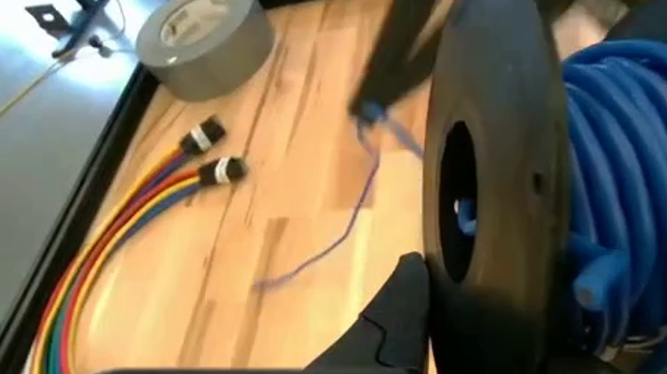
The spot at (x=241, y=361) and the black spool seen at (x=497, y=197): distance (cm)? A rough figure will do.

It's about 30 centimeters.

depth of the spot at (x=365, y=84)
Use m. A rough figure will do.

Around 0.17 meters.

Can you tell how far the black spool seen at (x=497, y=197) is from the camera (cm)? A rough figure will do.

Looks like 7 centimeters.

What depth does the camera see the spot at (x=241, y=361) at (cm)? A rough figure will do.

Roughly 32 centimeters from the viewpoint.

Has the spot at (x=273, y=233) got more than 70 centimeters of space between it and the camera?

No.

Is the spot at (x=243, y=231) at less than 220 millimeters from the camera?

No.

